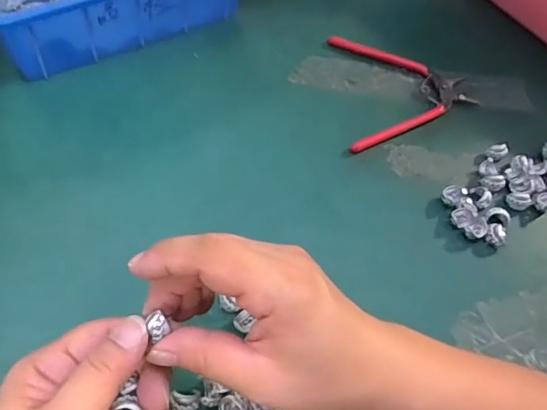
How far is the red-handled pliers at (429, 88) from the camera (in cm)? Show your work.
Edges: (326, 40), (477, 104)
Real size across the view ≈ 15.2 cm
Apparent size = √((477 - 326)² + (104 - 40)²) = 164 px
Focal length ≈ 480 px
Depth = focal length · real size / apparent size = 480 · 15.2 / 164 = 44.5 cm
